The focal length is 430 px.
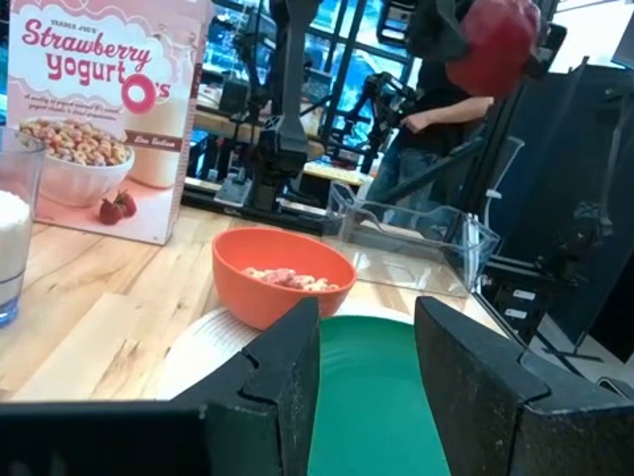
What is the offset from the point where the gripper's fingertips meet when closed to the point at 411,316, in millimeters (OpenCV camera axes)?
(114, 85, 461)

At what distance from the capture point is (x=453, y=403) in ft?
0.265

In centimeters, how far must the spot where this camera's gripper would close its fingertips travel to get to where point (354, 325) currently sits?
32.6

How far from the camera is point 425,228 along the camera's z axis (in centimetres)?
75.5

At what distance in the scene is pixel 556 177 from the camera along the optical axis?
323.7 centimetres

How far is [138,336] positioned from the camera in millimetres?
390

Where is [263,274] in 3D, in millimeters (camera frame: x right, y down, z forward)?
(-57, 39, 460)

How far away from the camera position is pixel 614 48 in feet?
11.909

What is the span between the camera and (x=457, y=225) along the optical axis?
2.564 feet

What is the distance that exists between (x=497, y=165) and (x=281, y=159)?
0.390 meters

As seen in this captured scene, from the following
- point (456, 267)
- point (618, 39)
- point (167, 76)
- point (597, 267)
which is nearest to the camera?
point (167, 76)

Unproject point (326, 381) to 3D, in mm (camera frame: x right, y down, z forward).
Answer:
(9, 126, 373)

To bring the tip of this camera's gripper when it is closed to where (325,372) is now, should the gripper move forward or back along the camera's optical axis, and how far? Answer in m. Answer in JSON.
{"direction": "forward", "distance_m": 0.272}

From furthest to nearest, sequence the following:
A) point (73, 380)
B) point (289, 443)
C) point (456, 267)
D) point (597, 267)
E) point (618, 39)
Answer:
1. point (618, 39)
2. point (597, 267)
3. point (456, 267)
4. point (73, 380)
5. point (289, 443)

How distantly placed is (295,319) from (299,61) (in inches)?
27.32

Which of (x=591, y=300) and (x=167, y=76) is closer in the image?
(x=167, y=76)

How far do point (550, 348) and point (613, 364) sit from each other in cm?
48.5

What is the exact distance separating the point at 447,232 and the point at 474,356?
74.4cm

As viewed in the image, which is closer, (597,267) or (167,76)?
(167,76)

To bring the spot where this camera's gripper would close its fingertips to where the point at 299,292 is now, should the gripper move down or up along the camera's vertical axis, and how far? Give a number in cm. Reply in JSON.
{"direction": "down", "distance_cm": 2.8}

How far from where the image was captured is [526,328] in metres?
0.880

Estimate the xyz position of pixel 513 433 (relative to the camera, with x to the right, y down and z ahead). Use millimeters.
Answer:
(28, 28, 59)

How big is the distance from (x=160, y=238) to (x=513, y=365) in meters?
0.559

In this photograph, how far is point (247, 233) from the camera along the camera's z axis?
0.492 meters

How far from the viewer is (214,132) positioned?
210.1 cm

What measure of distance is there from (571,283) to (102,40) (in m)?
0.915
